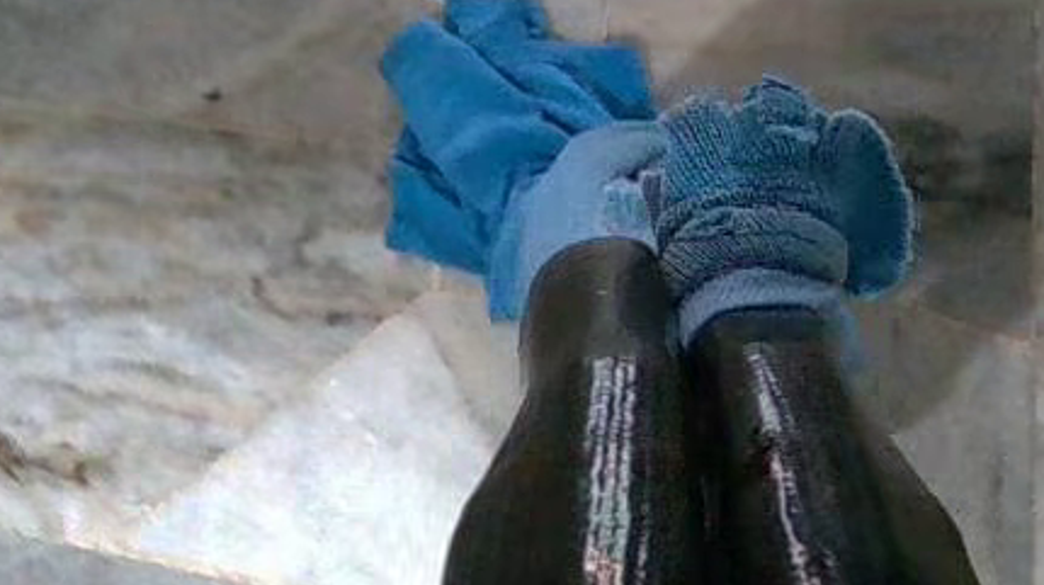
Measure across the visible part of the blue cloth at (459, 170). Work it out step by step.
True size ≈ 17.1 cm
Opposite edges: (404, 250), (552, 37)
Apparent size = sqrt((552 - 404)^2 + (250 - 37)^2) = 259 px
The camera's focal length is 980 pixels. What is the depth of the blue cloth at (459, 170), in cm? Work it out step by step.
Depth = focal length * true size / apparent size = 980 * 17.1 / 259 = 64.7 cm
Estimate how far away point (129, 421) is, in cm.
68.9
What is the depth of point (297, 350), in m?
0.672
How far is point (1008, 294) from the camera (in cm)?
61.7
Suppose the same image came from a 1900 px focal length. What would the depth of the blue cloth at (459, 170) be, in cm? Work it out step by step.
Depth = focal length * true size / apparent size = 1900 * 17.1 / 259 = 125.4 cm
